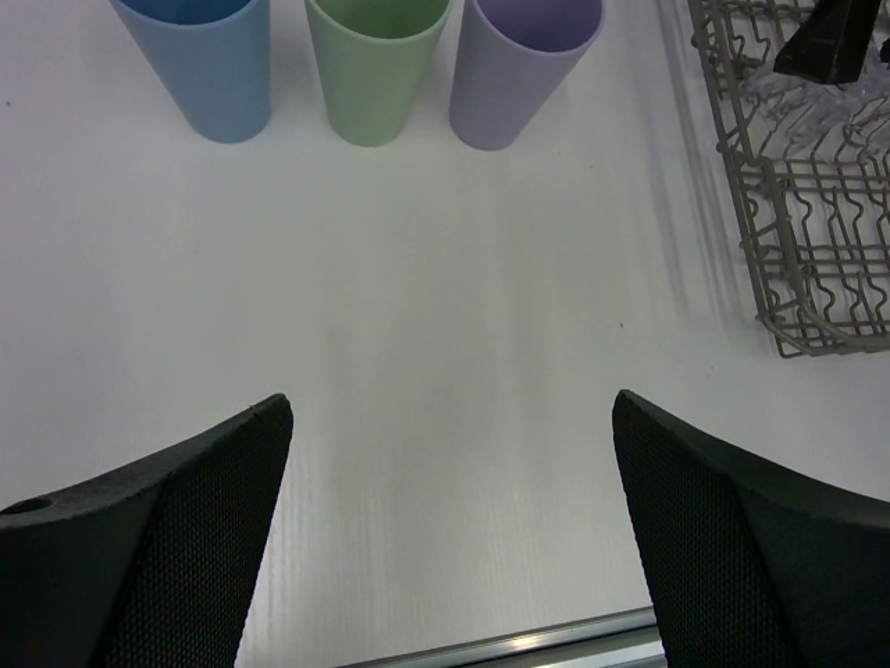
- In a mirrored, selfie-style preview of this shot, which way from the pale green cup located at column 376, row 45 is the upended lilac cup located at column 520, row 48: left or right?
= left
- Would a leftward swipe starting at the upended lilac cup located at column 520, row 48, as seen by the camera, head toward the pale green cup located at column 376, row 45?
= yes
